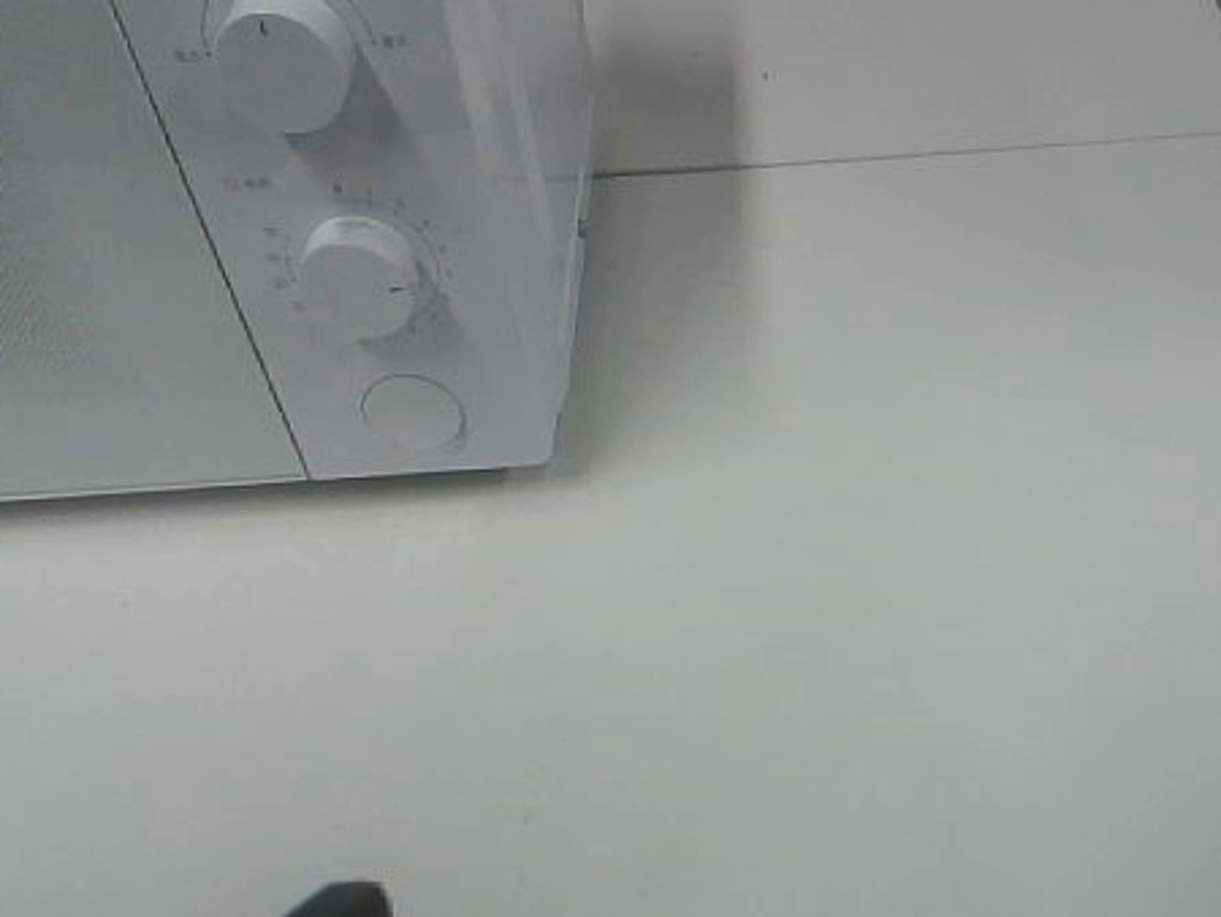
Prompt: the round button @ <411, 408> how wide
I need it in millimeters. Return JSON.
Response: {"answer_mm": 36}

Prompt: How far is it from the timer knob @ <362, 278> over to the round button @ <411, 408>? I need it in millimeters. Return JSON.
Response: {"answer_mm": 67}

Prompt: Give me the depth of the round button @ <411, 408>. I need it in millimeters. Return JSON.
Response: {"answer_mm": 496}

